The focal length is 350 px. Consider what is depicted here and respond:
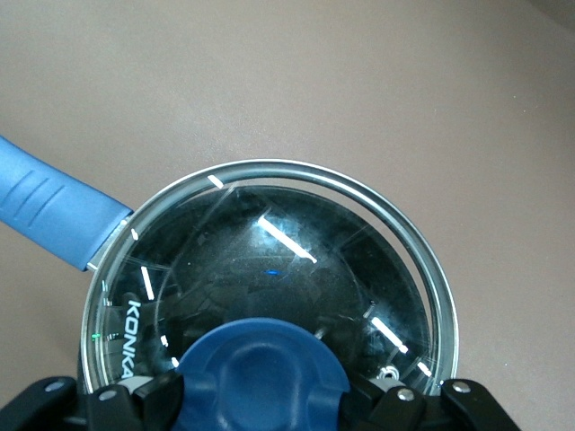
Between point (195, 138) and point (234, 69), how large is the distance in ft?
0.20

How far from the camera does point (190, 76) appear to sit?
0.26 m

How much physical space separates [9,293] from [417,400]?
0.874 feet

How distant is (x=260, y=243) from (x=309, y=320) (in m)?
0.04

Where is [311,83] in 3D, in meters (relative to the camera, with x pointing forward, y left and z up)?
(0.265, -0.016, 0.103)

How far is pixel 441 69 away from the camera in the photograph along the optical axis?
27.5cm

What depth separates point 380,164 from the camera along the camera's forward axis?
0.27 m

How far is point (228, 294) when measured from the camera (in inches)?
6.51

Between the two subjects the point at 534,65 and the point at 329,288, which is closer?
the point at 329,288

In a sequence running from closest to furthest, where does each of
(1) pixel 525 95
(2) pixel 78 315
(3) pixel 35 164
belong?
(3) pixel 35 164 → (2) pixel 78 315 → (1) pixel 525 95

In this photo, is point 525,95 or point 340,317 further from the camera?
point 525,95

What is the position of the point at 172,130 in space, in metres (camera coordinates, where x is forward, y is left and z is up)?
(0.253, 0.086, 0.065)

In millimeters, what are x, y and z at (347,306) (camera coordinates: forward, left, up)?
(169, -28, -42)

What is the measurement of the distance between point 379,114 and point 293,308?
174 millimetres

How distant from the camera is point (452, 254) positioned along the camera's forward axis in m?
0.27

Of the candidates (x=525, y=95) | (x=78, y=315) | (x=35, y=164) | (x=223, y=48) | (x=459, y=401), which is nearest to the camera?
(x=459, y=401)

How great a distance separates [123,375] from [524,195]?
0.990 ft

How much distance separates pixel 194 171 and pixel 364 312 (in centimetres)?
15.7

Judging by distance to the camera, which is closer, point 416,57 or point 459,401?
point 459,401

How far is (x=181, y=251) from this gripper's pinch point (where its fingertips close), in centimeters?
6.3

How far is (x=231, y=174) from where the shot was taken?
167 mm

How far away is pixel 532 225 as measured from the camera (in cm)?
27.5

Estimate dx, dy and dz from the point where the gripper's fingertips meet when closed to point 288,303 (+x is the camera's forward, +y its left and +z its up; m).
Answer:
(0.003, -0.010, 0.022)

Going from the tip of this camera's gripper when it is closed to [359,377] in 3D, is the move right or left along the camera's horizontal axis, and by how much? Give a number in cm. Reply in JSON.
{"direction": "right", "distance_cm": 3.4}

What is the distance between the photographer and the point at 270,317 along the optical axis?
16.6 centimetres

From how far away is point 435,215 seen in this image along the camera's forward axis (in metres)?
0.27

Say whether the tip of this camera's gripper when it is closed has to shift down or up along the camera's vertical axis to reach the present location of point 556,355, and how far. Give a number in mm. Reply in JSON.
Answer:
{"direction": "down", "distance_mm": 44}
